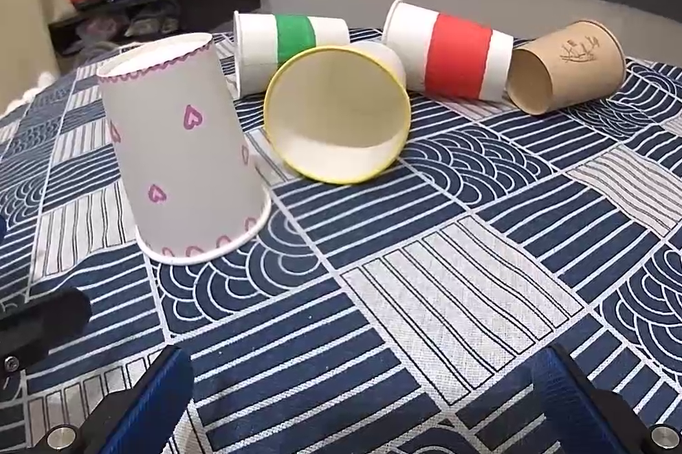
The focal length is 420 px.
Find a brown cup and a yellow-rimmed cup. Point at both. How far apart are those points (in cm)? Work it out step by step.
Brown cup: at (565, 64), depth ≈ 24.7 cm
Yellow-rimmed cup: at (338, 113), depth ≈ 20.6 cm
Difference in the image plane ≈ 16.1 cm
Depth difference = 24.7 - 20.6 = 4.1 cm
Total distance = sqrt(difference in the image plane^2 + depth difference^2) = sqrt(16.1^2 + 4.1^2) = 16.6 cm
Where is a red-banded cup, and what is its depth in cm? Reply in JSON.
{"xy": [452, 54], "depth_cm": 26.5}
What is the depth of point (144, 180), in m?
0.161
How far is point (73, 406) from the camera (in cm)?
12.5
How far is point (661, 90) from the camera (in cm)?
31.4
